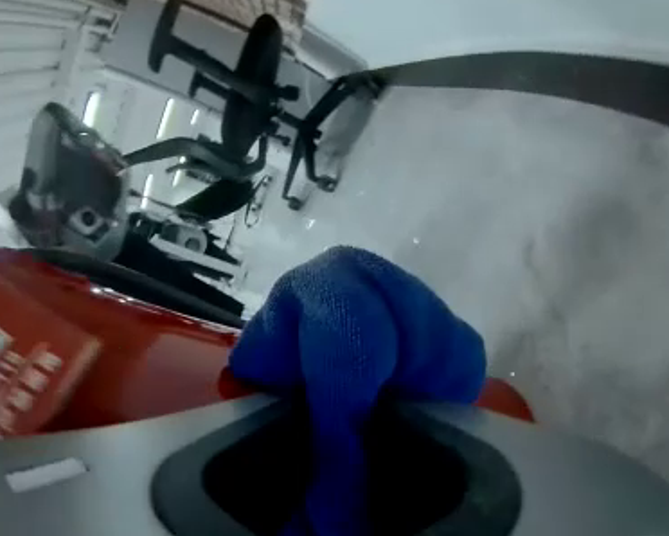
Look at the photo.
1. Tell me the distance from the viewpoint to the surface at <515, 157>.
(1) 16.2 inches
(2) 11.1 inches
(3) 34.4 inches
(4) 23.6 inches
2
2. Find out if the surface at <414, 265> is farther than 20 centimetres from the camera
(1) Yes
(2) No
1
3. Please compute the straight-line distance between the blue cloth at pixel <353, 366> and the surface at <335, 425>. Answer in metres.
0.024 metres
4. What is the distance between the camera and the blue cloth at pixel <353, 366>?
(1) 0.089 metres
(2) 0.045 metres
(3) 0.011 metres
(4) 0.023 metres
1
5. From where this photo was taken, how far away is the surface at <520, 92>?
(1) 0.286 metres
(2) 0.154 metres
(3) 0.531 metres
1
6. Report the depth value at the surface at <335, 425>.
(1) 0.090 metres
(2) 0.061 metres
1
